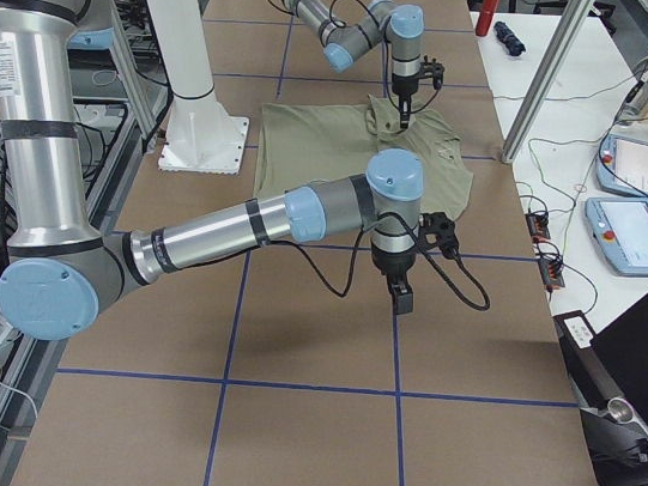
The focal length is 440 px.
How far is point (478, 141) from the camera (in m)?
1.508
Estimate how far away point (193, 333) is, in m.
1.094
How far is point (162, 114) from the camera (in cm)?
143.3
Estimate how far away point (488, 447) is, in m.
0.943
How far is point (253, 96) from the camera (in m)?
1.647
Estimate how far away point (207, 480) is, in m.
0.908
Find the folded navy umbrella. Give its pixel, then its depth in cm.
(508, 37), 203.3 cm
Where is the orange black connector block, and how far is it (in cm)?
(537, 222), 138.1 cm
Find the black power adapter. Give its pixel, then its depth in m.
(575, 330), 1.137 m
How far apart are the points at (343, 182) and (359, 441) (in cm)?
60.5
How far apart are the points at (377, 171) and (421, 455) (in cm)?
65.3
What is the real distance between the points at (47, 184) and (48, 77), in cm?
13.3
